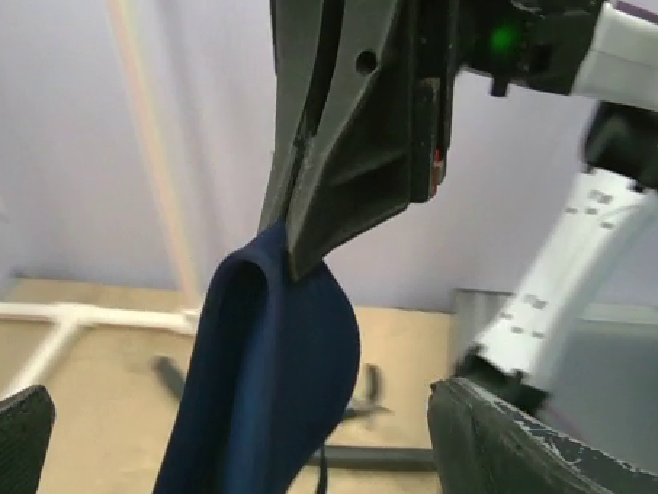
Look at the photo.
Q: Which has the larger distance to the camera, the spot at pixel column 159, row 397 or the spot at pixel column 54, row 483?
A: the spot at pixel column 159, row 397
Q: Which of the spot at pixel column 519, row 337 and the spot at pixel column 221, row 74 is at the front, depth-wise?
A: the spot at pixel column 519, row 337
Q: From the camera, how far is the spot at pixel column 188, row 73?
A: 797 millimeters
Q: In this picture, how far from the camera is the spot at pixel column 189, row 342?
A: 844 millimeters
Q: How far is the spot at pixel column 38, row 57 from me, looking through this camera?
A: 824 millimeters
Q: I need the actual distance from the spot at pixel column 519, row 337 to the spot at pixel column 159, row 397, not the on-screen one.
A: 446 millimeters
